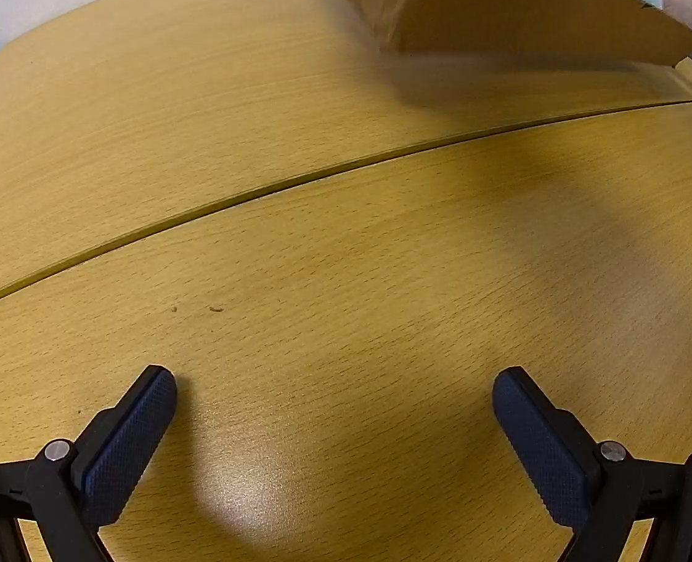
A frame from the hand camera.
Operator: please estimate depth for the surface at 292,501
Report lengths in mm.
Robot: Its depth is about 106 millimetres.
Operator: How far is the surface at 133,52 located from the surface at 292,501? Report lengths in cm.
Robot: It comes to 33.8 centimetres.
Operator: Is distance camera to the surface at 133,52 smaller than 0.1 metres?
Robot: Nope.
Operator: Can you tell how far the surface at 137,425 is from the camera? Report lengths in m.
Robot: Close to 0.087 metres.
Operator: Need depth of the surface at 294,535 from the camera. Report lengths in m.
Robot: Maybe 0.101 metres.
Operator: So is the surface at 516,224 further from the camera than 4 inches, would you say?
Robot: Yep.
